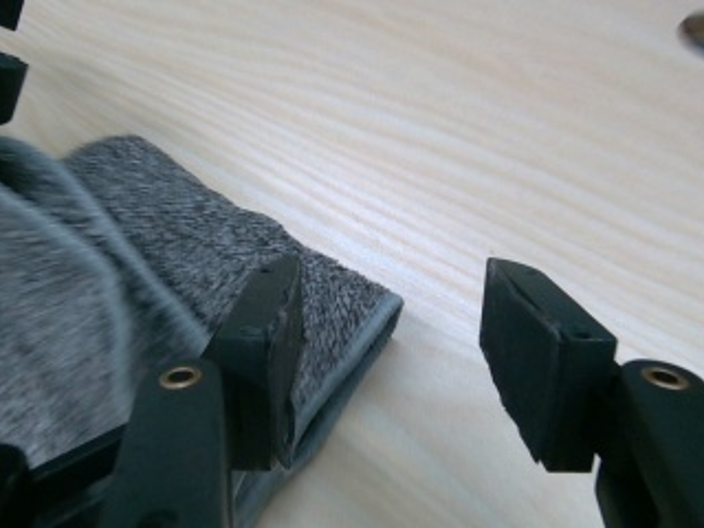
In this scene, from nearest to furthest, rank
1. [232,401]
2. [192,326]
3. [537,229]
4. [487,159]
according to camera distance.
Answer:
[232,401]
[192,326]
[537,229]
[487,159]

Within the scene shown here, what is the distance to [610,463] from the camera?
6.9cm

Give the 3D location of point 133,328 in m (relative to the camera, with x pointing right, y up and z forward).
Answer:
(-0.065, -0.019, 0.141)

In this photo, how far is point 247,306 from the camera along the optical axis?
8.1 centimetres

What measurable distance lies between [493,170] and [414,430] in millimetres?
121

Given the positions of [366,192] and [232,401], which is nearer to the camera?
[232,401]

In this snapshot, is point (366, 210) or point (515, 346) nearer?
point (515, 346)

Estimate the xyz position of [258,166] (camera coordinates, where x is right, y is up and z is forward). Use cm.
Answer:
(-4.2, 4.5, 21.8)

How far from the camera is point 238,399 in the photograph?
7.3cm

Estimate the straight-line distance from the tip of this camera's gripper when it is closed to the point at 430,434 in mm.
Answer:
68

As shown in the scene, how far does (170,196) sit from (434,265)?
103mm

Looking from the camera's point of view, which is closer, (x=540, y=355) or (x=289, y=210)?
(x=540, y=355)

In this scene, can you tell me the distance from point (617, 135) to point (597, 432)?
0.645ft

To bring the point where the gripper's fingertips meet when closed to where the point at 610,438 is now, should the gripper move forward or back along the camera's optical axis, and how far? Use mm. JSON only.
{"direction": "back", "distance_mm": 42}

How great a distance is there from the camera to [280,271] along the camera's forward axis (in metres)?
0.096

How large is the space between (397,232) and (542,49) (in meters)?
0.148

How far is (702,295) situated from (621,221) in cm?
4.1

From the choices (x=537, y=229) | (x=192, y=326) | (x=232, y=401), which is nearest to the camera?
(x=232, y=401)

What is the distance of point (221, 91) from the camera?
0.804 feet

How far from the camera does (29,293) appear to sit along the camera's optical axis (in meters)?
0.158

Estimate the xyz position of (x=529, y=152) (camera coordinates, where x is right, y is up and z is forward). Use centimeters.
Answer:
(8.2, 5.1, 22.1)

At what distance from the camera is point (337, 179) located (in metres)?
0.213

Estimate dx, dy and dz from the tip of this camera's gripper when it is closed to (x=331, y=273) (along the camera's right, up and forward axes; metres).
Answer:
(-0.016, 0.003, 0.044)

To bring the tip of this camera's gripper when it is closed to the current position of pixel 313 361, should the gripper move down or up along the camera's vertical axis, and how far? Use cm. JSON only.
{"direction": "down", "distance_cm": 2.3}

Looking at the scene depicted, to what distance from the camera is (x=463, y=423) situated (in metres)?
0.158

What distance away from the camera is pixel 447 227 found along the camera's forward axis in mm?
199

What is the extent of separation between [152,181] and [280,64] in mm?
114
